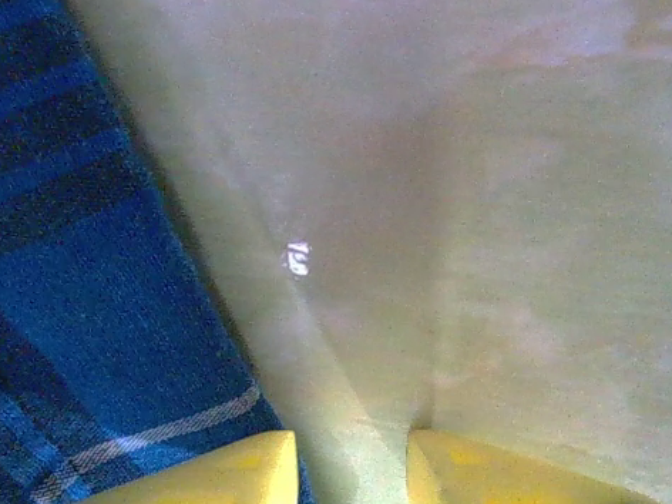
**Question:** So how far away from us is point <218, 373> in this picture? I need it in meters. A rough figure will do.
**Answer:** 0.09 m

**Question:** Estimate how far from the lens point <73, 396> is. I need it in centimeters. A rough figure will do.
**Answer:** 10 cm

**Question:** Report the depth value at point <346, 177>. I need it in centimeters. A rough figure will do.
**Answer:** 7 cm

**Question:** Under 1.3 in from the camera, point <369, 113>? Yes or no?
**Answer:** No

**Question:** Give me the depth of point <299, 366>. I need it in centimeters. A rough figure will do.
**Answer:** 9 cm

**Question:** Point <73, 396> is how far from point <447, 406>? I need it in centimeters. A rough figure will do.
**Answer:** 7 cm

